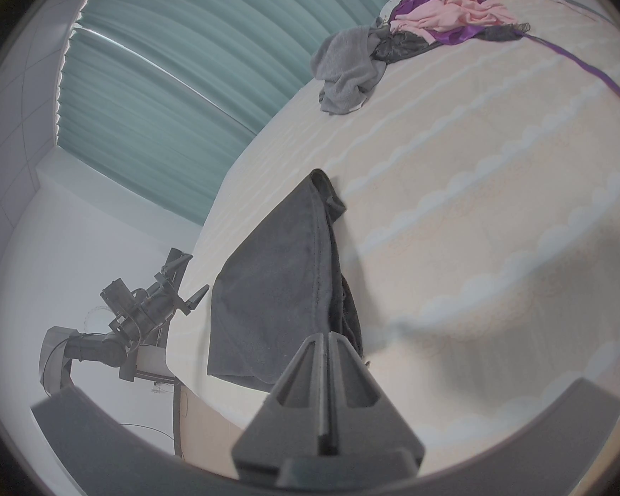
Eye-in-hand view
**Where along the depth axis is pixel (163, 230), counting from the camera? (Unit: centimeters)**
204.1cm.

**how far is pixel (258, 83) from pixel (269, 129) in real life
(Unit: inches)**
Approximately 26.4in.

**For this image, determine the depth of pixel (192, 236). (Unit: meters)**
About 2.322m.

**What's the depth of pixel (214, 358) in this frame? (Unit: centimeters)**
About 25.4cm.

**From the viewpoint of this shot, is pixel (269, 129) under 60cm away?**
nope

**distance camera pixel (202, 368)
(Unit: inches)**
12.6in from the camera.

